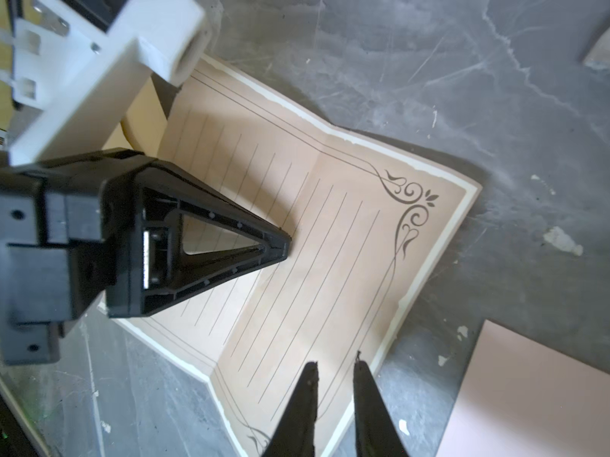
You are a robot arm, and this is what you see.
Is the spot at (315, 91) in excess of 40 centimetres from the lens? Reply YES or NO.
NO.
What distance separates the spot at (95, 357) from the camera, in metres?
0.25 metres.
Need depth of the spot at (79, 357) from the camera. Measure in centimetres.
26 centimetres.
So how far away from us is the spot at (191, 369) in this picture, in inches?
8 inches.
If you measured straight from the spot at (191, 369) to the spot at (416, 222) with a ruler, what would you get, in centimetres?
18 centimetres.
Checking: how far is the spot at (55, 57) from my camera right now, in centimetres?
11 centimetres.
